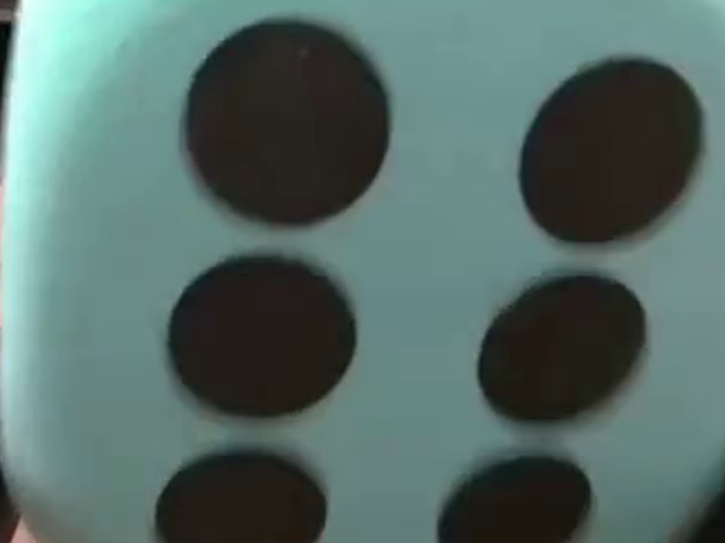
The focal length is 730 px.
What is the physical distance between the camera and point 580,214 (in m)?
0.066

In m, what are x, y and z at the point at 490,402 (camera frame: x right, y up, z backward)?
(0.012, -0.012, -0.072)

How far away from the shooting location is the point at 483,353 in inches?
2.74

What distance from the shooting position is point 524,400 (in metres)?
0.073

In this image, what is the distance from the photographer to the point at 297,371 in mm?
66

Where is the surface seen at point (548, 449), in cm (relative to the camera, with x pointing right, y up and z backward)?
(1.8, -1.8, -7.6)

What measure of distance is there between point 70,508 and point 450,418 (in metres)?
0.038

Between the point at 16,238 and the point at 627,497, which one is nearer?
the point at 16,238

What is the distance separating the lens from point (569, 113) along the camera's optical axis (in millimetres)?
62

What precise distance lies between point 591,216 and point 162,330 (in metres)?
0.038

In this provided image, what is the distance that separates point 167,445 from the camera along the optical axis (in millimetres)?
67

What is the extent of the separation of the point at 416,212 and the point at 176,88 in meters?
0.022

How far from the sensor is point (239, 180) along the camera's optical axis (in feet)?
0.192

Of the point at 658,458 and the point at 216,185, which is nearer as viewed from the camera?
the point at 216,185

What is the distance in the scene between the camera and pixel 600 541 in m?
0.082

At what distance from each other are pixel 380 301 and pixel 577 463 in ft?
0.093

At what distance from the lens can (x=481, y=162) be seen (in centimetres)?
6.2

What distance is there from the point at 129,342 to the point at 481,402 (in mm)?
33

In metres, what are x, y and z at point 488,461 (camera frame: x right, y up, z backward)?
(0.012, -0.019, -0.075)
